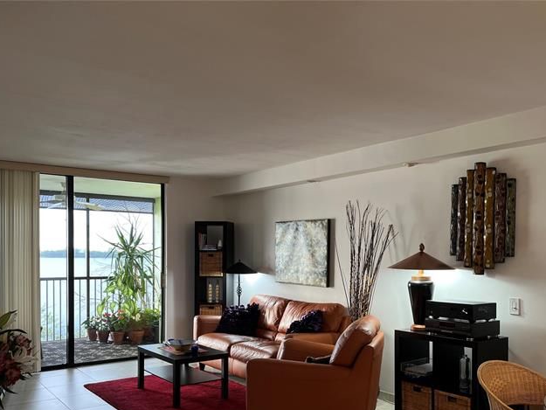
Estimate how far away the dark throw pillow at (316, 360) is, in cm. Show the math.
Opposite edges: (304, 361), (330, 359)
True size ≈ 20.0 cm
Size in the image = √((330 - 304)² + (361 - 359)²) = 26 px
Focal length ≈ 530 px
Distance = focal length × true size / size in the image = 530 × 20.0 / 26 = 407.7 cm
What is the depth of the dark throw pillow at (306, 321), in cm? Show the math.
Opposite edges: (290, 324), (323, 323)
True size ≈ 34.8 cm
Size in the image = √((323 - 290)² + (324 - 323)²) = 33 px
Distance = focal length × true size / size in the image = 530 × 34.8 / 33 = 558.9 cm
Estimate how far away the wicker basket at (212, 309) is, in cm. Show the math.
Opposite edges: (199, 309), (222, 309)
True size ≈ 32.4 cm
Size in the image = 222 - 199 = 23 px
Distance = focal length × true size / size in the image = 530 × 32.4 / 23 = 746.6 cm
